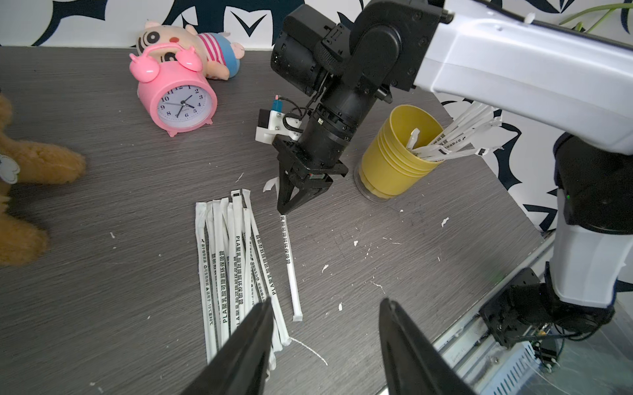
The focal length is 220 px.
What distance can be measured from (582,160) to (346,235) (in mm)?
307

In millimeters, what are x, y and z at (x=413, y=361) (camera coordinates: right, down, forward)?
(26, 46, 63)

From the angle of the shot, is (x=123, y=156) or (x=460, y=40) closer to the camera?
(x=460, y=40)

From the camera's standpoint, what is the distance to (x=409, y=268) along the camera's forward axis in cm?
42.2

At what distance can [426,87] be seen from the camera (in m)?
0.197

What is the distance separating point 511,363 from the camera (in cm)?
39.5

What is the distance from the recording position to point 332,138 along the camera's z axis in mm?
255

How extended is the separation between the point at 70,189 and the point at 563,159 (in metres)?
0.623

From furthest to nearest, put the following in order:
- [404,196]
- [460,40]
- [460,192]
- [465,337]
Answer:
[460,192] > [404,196] > [465,337] > [460,40]

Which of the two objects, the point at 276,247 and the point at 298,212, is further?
the point at 298,212

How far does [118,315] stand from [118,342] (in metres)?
0.027

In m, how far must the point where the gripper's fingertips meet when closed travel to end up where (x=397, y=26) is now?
0.195

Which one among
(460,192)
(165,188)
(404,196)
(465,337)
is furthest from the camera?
(460,192)

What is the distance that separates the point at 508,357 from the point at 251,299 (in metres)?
0.465

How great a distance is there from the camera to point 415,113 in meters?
0.397

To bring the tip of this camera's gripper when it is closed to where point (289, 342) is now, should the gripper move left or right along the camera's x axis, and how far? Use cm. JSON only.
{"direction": "left", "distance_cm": 4.7}

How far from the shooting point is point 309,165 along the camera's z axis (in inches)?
9.99

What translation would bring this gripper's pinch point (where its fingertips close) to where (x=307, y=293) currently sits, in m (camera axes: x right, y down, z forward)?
(-0.025, 0.103, 0.252)

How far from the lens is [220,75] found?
436mm

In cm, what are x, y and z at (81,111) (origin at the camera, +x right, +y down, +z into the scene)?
(-40.2, -12.2, 36.6)

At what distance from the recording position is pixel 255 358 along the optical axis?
7.8cm

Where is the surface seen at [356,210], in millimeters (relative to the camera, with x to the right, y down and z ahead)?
(69, 39, 446)

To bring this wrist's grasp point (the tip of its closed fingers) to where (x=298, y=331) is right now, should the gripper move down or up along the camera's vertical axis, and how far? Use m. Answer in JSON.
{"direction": "down", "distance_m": 0.143}

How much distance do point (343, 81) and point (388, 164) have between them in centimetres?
19.6

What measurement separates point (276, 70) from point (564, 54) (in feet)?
0.794

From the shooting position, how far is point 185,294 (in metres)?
0.300

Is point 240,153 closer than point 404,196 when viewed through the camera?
Yes
